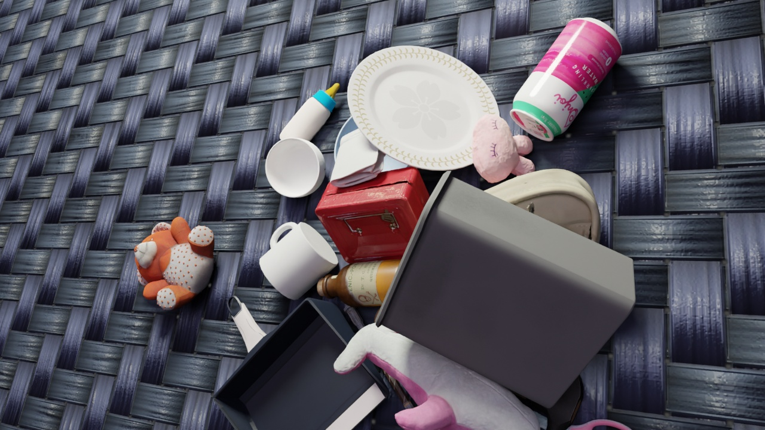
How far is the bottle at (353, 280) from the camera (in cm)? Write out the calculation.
Edges: (316, 284), (391, 282)
True size ≈ 11.4 cm
Size in the image = √((391 − 316)² + (284 − 282)²) = 75 px
Focal length ≈ 550 px
Distance from the camera = focal length × true size ÷ size in the image = 550 × 11.4 ÷ 75 = 83.6 cm
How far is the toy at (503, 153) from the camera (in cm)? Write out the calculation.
Edges: (496, 114), (496, 183)
True size ≈ 9.9 cm
Size in the image = 183 − 114 = 69 px
Distance from the camera = focal length × true size ÷ size in the image = 550 × 9.9 ÷ 69 = 78.9 cm
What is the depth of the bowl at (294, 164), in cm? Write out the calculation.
Edges: (264, 167), (325, 167)
True size ≈ 10.6 cm
Size in the image = 325 − 264 = 61 px
Distance from the camera = focal length × true size ÷ size in the image = 550 × 10.6 ÷ 61 = 95.6 cm
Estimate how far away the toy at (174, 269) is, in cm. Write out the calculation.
Edges: (174, 217), (174, 308)
True size ≈ 16.9 cm
Size in the image = 308 − 217 = 91 px
Distance from the camera = focal length × true size ÷ size in the image = 550 × 16.9 ÷ 91 = 102.1 cm
